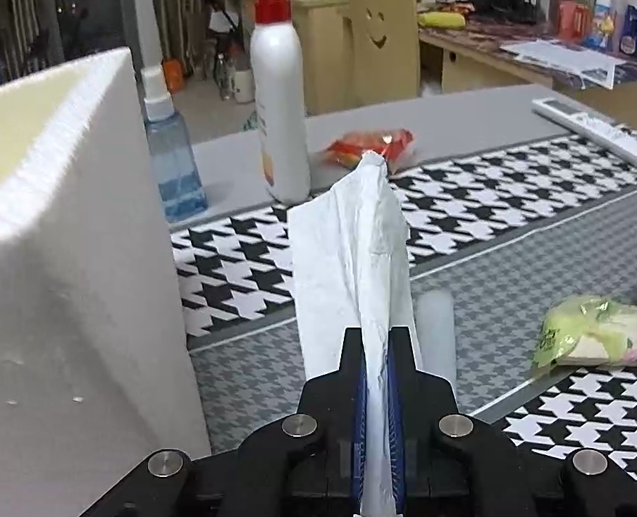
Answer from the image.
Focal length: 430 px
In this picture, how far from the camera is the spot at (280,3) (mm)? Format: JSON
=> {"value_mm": 280}
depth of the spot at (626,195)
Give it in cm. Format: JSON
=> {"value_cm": 34.7}
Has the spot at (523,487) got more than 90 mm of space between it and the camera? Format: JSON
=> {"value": false}
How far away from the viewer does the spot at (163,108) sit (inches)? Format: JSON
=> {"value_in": 12.2}
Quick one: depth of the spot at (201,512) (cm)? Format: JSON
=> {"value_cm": 7.0}
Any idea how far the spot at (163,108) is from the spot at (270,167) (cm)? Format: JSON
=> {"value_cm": 10.0}
